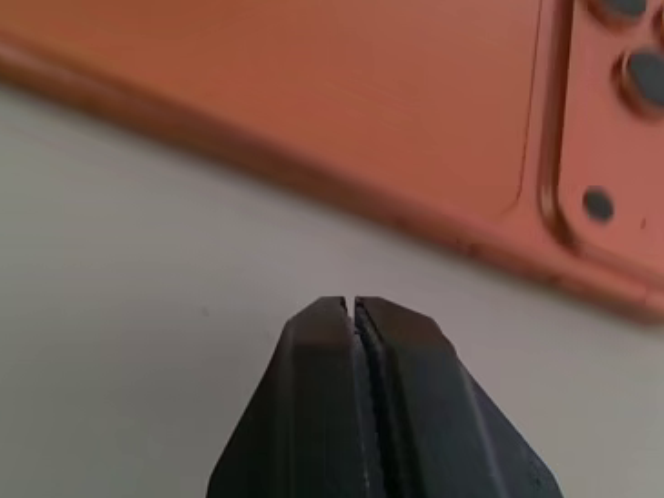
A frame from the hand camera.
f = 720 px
Depth reading at pixel (415, 457)?
Options: 0.02m | 0.06m | 0.04m | 0.03m
0.06m
Depth estimate for pixel (659, 6), please.
Options: 0.28m | 0.18m
0.18m
Is pixel (452, 420) or is pixel (550, 180) the farther one from the camera?
Options: pixel (550, 180) | pixel (452, 420)
pixel (550, 180)
Has pixel (577, 39) got more than 0.1m of space between it and the camera?
Options: No | Yes
Yes
